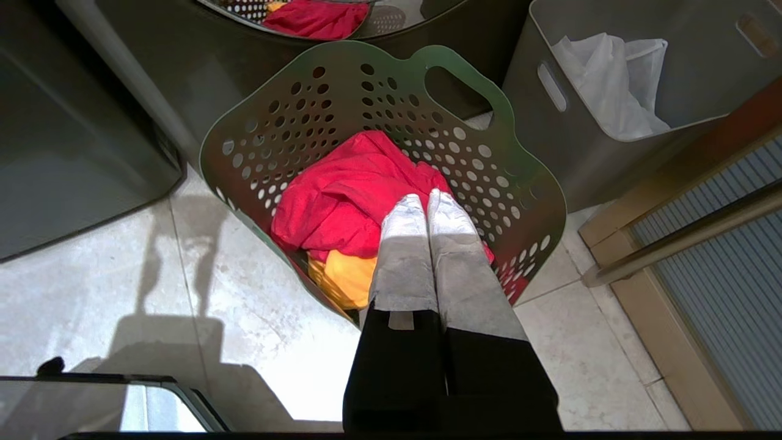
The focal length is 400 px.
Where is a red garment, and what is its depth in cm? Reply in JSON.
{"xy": [338, 202], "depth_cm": 56.9}
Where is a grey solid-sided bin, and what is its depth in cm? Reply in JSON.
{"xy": [718, 71], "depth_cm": 67.7}
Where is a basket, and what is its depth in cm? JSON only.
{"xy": [346, 90], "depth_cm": 56.4}
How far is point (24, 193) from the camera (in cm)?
56.4
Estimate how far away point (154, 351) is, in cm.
62.8
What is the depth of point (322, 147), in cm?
63.8
